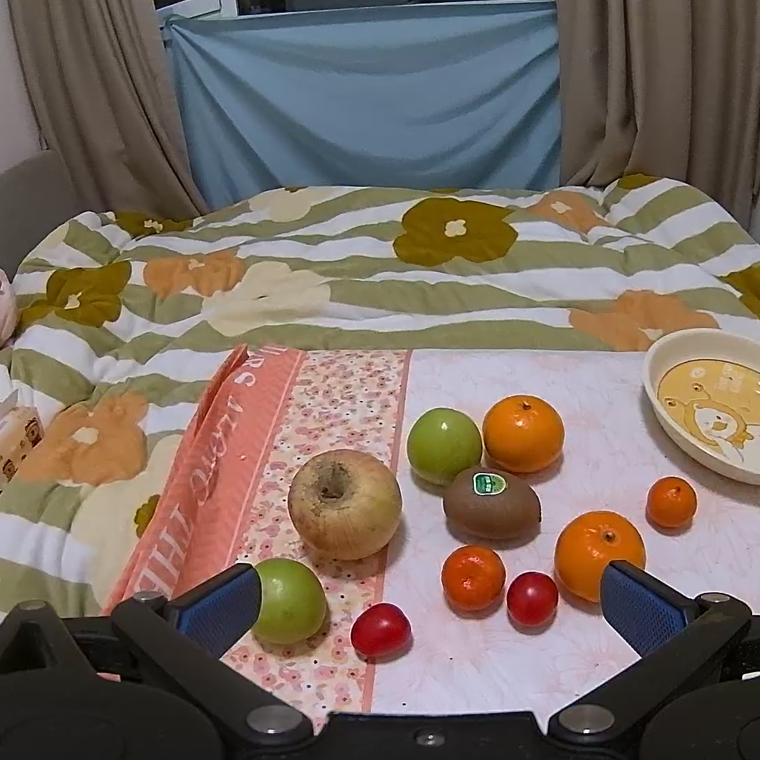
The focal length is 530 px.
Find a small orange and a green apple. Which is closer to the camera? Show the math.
Small orange: at (472, 576), depth ≈ 30.5 cm
Green apple: at (445, 443), depth ≈ 36.7 cm
Depths: 30.5 < 36.7
Closer to the camera: small orange
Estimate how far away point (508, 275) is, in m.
0.94
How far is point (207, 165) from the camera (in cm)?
140.1
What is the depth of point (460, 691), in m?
0.28
